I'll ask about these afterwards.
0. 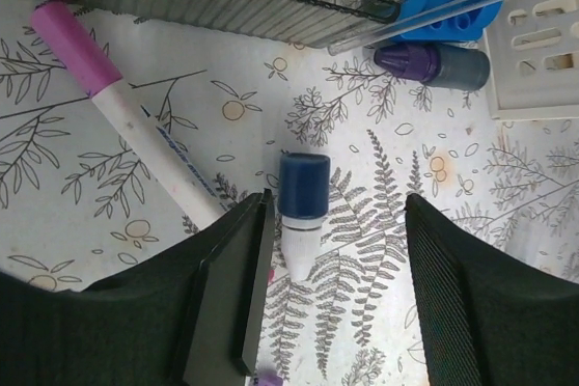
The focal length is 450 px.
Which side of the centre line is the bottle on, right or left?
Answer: Right.
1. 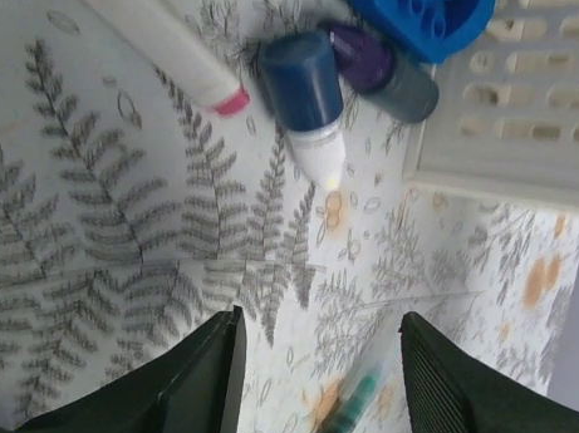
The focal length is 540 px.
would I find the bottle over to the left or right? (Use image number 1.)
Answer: Right.
